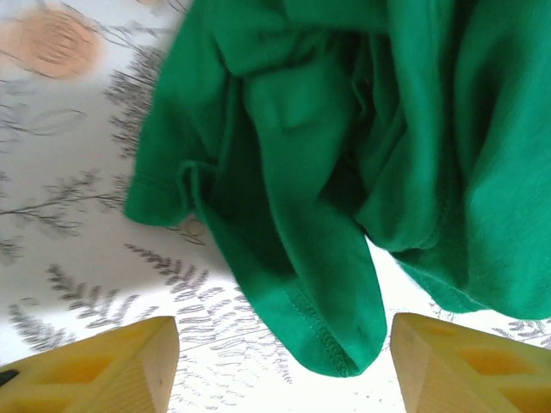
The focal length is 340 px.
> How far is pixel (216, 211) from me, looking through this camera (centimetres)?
Looks like 13.1 cm.
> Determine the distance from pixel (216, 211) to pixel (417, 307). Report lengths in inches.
Estimated: 4.6 in.
